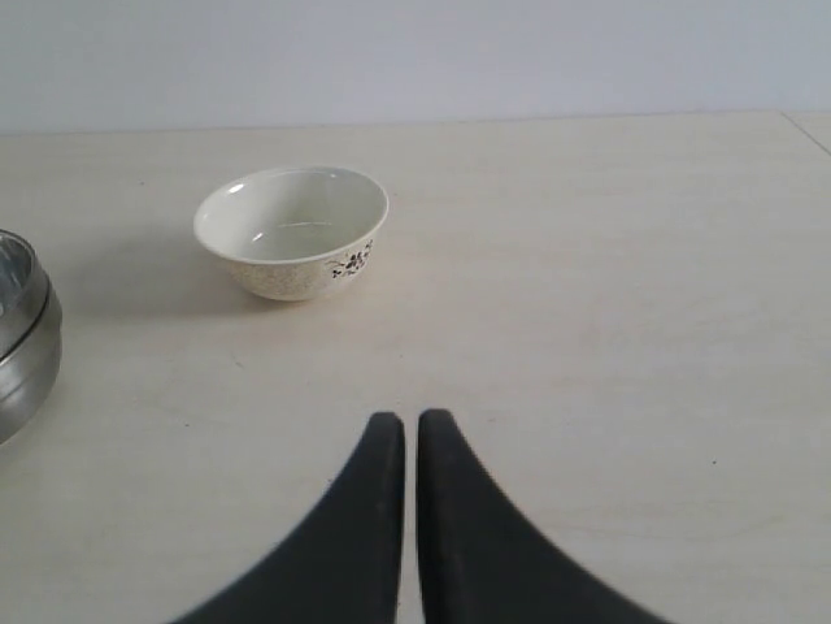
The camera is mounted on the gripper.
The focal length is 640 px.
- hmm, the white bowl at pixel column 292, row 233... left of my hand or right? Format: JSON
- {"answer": "left"}
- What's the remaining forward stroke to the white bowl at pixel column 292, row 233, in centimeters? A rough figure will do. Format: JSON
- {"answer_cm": 35}
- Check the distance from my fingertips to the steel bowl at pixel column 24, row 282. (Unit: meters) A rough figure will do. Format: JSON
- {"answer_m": 0.29}
